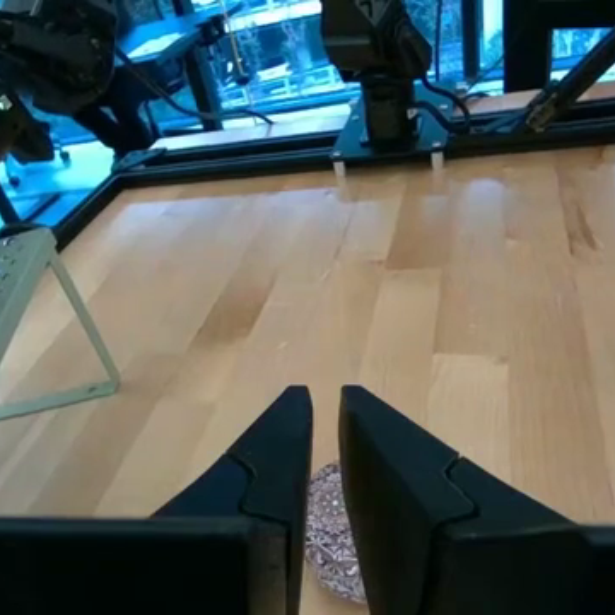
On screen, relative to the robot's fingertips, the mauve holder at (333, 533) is lower.
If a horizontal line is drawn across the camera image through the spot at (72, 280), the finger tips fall below it.
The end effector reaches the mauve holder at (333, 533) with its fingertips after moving 2.2 cm right, 14.6 cm down and 12.9 cm forward.
